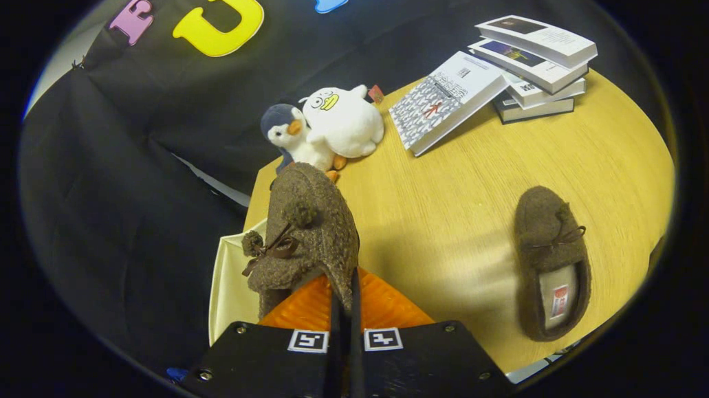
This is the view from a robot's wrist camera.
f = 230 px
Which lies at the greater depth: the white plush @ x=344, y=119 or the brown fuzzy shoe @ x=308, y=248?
The white plush.
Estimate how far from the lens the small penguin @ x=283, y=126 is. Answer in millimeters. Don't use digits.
Four hundred forty-four millimetres.
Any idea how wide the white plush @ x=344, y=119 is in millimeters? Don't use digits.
One hundred fifty-nine millimetres.
